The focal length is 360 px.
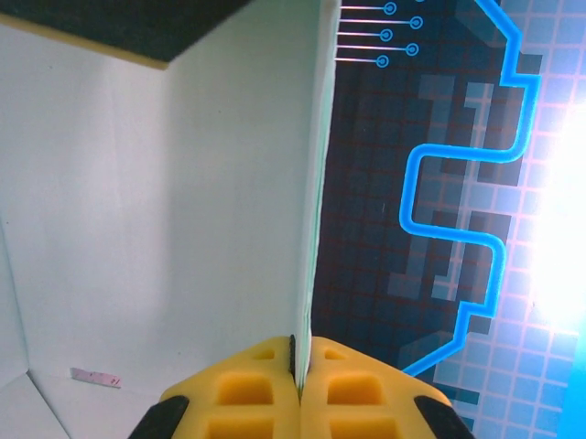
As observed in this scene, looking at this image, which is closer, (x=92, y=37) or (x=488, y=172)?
(x=92, y=37)

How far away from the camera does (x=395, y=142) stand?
52.1 centimetres

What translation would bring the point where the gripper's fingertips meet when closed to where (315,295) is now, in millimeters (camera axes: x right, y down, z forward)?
(32, 80, 474)

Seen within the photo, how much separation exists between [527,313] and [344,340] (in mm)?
264

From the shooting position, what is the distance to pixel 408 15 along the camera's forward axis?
502 millimetres

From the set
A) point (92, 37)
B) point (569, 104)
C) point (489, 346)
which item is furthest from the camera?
point (489, 346)

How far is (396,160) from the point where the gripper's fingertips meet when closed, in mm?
472

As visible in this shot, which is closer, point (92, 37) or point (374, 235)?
point (92, 37)

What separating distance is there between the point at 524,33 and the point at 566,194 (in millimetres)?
223

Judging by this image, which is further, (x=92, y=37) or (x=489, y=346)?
(x=489, y=346)

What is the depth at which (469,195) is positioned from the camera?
1.656 feet

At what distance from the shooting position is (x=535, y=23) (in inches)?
18.47

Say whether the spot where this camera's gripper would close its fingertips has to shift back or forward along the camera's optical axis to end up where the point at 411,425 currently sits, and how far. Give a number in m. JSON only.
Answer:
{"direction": "back", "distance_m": 0.036}

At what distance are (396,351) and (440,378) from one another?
75 mm

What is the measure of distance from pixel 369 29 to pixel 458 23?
12.0cm

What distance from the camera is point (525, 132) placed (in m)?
0.482

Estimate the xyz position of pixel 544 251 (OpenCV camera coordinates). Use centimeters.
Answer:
(34.5, 4.0, 48.9)

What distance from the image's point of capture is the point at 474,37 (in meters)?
0.486

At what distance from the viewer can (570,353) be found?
0.492 m

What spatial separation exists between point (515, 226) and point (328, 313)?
0.297 meters

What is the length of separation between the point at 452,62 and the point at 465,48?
0.97 inches

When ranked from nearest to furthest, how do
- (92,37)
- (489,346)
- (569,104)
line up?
1. (92,37)
2. (569,104)
3. (489,346)

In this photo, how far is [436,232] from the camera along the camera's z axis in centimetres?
51.9

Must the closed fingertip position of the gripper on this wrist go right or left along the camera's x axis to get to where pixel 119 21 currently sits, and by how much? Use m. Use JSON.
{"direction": "left", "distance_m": 0.027}

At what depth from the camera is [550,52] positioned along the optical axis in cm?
46.8

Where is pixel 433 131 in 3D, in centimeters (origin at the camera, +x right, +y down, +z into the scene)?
(19.8, -13.1, 50.8)

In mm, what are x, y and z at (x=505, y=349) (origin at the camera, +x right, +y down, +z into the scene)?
(304, 183, 511)
